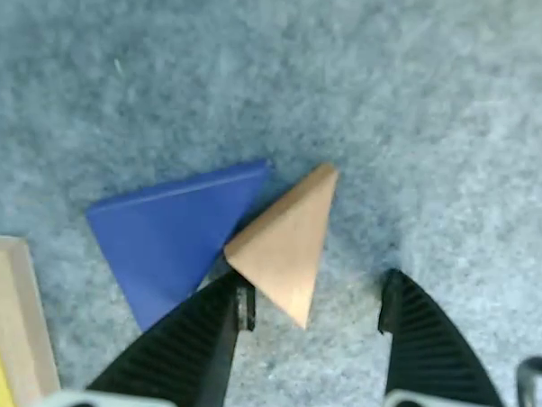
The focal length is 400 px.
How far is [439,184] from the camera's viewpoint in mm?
105

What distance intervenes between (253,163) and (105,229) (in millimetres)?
43

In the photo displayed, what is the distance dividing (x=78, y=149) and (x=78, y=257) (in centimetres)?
3.3

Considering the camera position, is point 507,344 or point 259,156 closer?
point 259,156

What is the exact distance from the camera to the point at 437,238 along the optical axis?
4.37 inches

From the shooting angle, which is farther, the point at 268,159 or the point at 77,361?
the point at 77,361

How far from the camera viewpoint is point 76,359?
135mm

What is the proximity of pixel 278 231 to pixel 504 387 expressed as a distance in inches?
3.79

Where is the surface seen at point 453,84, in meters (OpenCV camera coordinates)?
(0.043, -0.028, 0.095)

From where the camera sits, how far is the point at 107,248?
0.11 m

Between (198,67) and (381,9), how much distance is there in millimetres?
44

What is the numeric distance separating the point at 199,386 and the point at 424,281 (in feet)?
0.23

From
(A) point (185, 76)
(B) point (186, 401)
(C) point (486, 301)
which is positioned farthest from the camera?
(C) point (486, 301)

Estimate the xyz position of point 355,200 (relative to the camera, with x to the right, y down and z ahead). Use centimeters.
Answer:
(2.2, -0.1, 10.8)

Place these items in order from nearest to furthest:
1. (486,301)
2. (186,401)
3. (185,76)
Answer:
(186,401) → (185,76) → (486,301)

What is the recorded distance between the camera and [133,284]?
115mm

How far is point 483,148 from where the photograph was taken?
0.10 m

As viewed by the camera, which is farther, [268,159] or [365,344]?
[365,344]

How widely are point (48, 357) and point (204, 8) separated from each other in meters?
0.11

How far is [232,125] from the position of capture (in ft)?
0.33

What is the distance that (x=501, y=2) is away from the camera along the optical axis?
0.09m

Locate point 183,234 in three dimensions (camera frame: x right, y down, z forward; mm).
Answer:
(-23, 8, 108)

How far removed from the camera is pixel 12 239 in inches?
4.52
